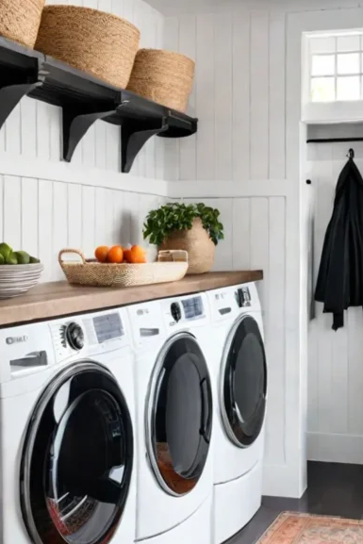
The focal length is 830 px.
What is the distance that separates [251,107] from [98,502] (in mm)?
2487

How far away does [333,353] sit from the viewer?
15.7ft

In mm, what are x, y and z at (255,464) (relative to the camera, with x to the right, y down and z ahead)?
(342, 895, 3849)

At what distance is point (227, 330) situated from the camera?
351 centimetres

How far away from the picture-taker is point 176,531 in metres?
2.95

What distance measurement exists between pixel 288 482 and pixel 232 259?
117 centimetres

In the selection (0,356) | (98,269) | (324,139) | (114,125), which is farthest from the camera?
(324,139)

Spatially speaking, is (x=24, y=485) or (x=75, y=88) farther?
(x=75, y=88)

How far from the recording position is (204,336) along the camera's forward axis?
3252 mm

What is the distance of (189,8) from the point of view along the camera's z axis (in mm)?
4280

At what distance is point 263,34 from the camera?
13.8 feet

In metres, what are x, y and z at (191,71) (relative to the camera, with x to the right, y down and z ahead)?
(0.05, -0.96, 4.02)

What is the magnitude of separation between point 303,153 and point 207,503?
6.11ft

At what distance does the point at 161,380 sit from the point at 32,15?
4.06 feet

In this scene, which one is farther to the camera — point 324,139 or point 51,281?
point 324,139

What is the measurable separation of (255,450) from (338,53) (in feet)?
6.69

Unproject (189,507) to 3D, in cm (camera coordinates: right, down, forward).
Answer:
(3, 87, 305)

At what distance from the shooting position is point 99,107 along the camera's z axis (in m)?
3.33

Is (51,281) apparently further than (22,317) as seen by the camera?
Yes

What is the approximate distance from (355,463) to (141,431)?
2.40 meters

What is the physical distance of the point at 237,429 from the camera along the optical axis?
140 inches

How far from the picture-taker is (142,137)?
3.91m

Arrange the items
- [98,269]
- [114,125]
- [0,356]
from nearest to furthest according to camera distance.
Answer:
[0,356], [98,269], [114,125]
